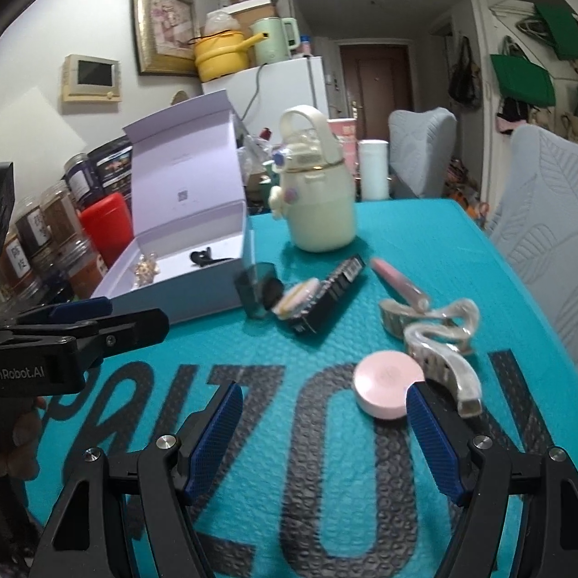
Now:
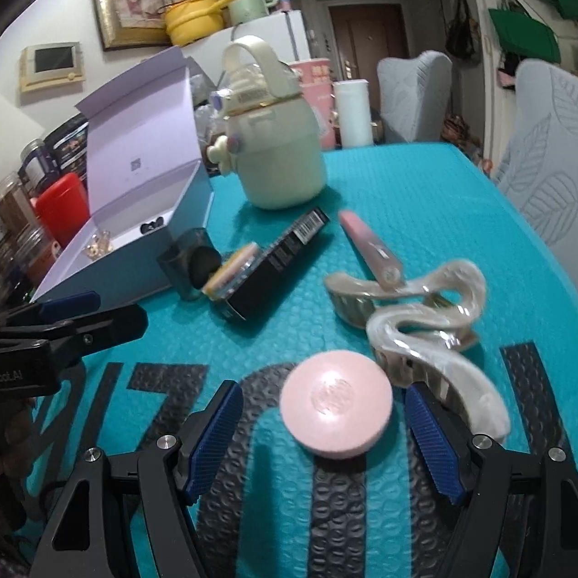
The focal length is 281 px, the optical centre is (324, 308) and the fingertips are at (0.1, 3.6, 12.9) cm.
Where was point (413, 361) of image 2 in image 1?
[430, 354]
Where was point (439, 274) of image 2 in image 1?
[452, 307]
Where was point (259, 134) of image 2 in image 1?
[312, 191]
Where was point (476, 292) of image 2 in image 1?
[472, 319]
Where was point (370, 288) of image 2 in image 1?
[409, 310]
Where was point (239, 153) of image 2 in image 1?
[294, 204]
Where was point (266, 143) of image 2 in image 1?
[318, 199]
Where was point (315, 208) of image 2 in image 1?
[356, 255]
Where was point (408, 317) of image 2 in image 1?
[430, 329]
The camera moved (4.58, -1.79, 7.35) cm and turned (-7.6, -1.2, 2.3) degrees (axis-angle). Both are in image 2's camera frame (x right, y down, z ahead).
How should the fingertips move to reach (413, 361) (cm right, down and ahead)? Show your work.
Same point in image 1: (430, 354)
Lens distortion: small
Without the rotation = (430, 354) rotated by (7.6, 1.2, -2.3) degrees = (436, 312)
Disparity in y = 312 - 361 = -49 px
Pixels from centre = 312 - 308 = 4 px
Depth = (focal length * move down - pixels from centre * move ahead) / disparity = (281 * (-1.79) - 4 * 7.35) / (-49) = (-502.99 - 29.4) / (-49) = -532.39 / (-49) = 10.9 cm
Right of the camera: about 3.6 cm
Down from the camera: about 2.2 cm
From the fingertips = (right, down, depth) - fingertips = (3.6, 2.2, 10.9) - (0.1, 3.6, 12.9) = (3.5, -1.4, -2.0) cm
Between the fingers? no
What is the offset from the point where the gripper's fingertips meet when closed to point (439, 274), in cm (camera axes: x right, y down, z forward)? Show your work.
Same point in image 1: (452, 307)
Lens distortion: too large to triangulate
Depth: about 13.0 cm
Right of the camera: about 5.6 cm
Down from the camera: about -1.7 cm
From the fingertips = (right, down, depth) - fingertips = (5.6, -1.7, 13.0) - (0.1, 3.6, 12.9) = (5.5, -5.3, 0.1) cm
Between the fingers? no
